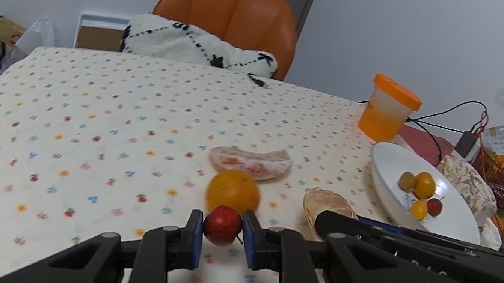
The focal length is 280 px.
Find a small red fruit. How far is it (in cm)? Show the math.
Position in the image: (224, 222)
Edges: (208, 215), (236, 235)
Size in pixels = sqrt((236 - 208)^2 + (235 - 215)^2) = 34 px
Real size ≈ 1.8 cm
Depth = focal length * real size / size in pixels = 280 * 1.8 / 34 = 14.8 cm
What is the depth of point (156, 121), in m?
0.29
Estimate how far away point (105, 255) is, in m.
0.08
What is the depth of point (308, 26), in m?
1.63
